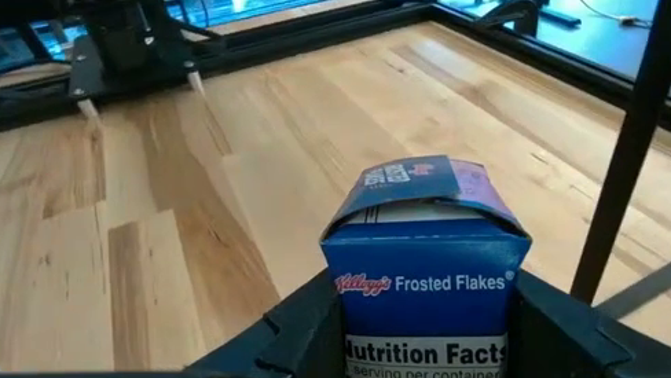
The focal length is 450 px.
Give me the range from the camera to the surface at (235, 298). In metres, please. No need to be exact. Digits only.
0.26
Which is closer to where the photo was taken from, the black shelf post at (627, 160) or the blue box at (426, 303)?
blue box
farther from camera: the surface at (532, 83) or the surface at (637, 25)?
surface at (637, 25)
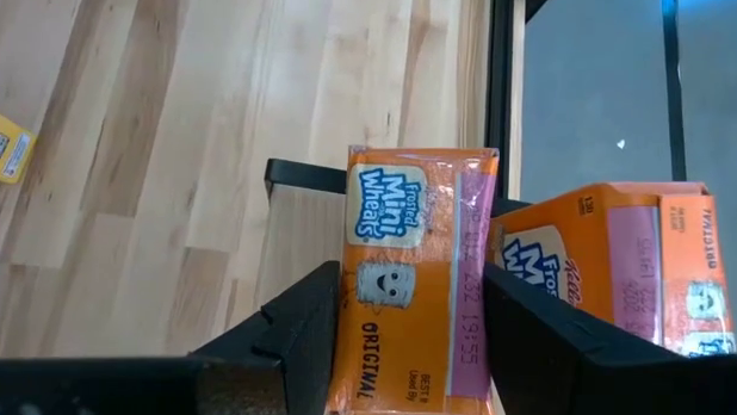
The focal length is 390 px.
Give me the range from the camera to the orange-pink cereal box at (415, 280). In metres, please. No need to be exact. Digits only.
0.09
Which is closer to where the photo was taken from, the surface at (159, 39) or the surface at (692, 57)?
surface at (159, 39)
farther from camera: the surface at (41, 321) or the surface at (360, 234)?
surface at (41, 321)
